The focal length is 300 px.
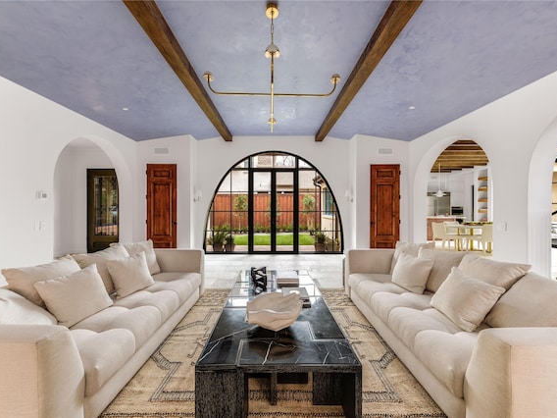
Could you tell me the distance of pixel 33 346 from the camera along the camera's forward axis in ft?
4.53

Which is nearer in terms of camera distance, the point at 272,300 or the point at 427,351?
the point at 427,351

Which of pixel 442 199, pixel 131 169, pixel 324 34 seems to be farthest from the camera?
pixel 442 199

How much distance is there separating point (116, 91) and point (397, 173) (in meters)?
5.38

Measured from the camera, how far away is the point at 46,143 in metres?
3.93

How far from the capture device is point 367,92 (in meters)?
4.19

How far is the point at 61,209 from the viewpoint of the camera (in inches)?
288

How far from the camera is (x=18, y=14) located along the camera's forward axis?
7.89ft

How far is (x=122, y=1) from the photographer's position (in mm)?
2333

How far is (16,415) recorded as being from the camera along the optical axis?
1.39m

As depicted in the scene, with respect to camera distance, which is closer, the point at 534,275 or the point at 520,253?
the point at 534,275

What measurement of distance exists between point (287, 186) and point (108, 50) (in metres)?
5.52

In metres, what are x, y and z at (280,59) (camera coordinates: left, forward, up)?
(-0.03, 3.35, 1.69)

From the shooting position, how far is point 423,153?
597 centimetres

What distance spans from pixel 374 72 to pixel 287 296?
2.86 metres

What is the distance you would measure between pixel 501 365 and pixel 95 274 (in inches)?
113

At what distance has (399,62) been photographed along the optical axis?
10.9 ft

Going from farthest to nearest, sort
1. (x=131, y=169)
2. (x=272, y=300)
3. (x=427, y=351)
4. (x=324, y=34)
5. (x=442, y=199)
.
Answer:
(x=442, y=199)
(x=131, y=169)
(x=324, y=34)
(x=272, y=300)
(x=427, y=351)

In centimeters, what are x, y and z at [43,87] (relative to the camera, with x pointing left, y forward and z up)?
(292, 363, 150)

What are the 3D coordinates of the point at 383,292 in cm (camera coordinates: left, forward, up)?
(-107, 304, -85)

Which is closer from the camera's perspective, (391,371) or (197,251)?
(391,371)

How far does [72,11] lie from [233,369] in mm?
3017

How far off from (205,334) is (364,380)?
1578 millimetres
